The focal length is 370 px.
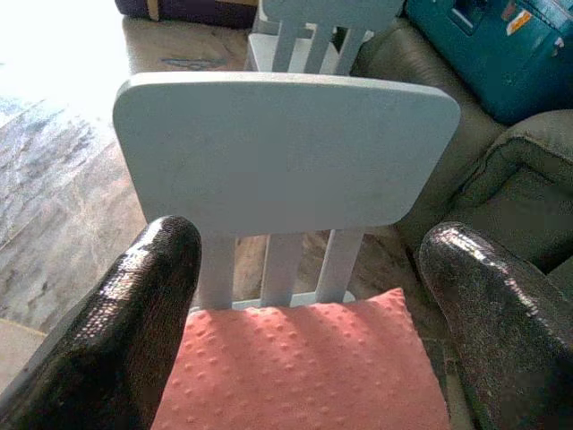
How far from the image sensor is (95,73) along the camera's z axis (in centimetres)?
124.6

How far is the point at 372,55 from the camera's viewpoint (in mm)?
1027

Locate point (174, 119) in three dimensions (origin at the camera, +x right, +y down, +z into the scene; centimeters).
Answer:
(-10.0, -8.3, 30.8)

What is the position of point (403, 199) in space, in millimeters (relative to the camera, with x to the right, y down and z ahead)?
(139, -23, 456)

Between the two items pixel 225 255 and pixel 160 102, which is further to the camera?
pixel 225 255

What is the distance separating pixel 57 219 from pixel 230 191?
721 millimetres

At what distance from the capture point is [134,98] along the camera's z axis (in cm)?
29.0

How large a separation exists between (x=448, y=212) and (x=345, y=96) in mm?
556

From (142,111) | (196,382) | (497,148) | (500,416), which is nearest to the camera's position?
(500,416)

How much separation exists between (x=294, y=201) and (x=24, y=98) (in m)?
1.136

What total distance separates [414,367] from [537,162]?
38.3 centimetres

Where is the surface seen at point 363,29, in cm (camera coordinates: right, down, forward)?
(17.4, -45.8, 87.8)

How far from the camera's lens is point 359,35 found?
0.891 meters

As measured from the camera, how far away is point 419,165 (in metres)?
0.425

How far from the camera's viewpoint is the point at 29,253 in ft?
2.683

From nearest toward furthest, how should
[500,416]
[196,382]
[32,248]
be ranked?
[500,416] < [196,382] < [32,248]

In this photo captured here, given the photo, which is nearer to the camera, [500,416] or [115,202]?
[500,416]

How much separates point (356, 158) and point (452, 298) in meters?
0.314

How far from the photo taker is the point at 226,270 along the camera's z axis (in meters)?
0.449

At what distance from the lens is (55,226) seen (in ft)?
2.847

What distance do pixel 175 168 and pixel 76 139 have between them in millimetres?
896

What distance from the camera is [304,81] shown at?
32.5 cm
